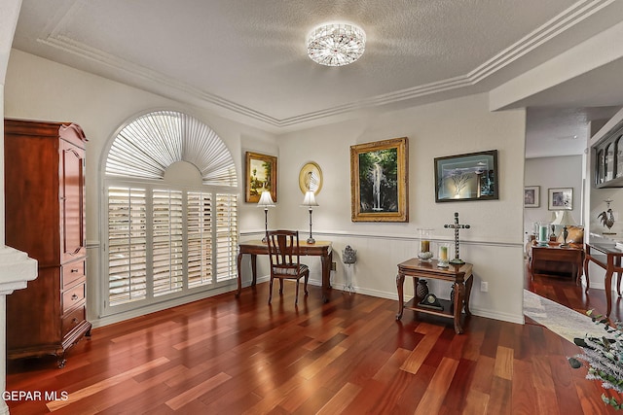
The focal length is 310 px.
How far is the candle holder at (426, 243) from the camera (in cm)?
357.5
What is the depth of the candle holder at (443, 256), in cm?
333.0
